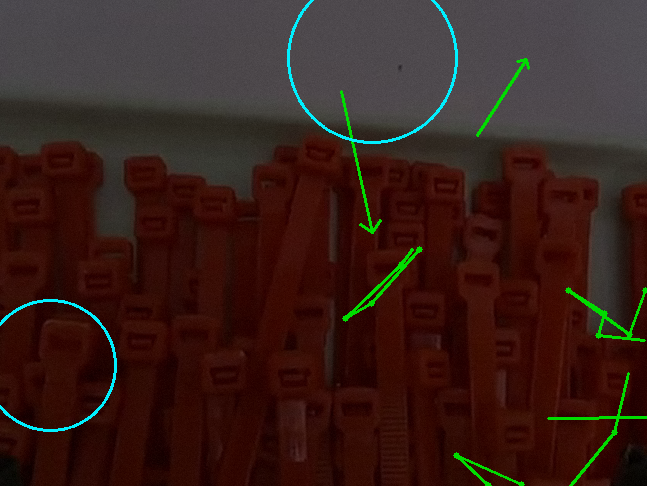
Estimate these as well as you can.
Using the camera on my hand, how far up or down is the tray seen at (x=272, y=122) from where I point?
Up 1.6 inches.

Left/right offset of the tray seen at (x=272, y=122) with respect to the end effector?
Left 0.4 inches.

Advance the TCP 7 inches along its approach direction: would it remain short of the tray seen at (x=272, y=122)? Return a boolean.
False

